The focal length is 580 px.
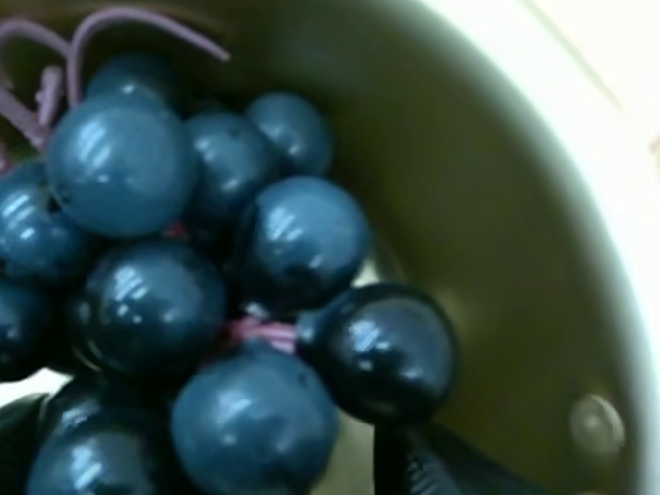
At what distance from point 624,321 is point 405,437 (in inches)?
1.48

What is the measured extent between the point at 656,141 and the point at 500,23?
112 millimetres

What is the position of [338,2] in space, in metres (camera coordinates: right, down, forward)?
(0.001, -0.038, 0.091)

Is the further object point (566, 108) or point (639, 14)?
point (639, 14)

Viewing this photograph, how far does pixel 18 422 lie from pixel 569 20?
173mm

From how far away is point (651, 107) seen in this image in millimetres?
175

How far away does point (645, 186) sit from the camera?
0.086m

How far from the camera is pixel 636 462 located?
86 millimetres

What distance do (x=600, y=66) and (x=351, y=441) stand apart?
0.127 metres

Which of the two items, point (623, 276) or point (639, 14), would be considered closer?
point (623, 276)

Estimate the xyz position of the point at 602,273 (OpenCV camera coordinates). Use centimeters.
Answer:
(3.9, 0.4, 8.7)

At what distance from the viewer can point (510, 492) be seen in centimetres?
7.6

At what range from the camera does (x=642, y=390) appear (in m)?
0.085

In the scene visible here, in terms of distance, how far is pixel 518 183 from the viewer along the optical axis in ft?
0.311

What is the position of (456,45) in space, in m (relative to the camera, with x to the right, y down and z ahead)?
(0.018, -0.029, 0.087)

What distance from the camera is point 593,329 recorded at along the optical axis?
90mm

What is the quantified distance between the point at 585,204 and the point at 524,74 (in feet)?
0.068

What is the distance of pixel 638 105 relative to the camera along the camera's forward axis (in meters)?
0.174

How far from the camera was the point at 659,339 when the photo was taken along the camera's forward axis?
8.4 centimetres
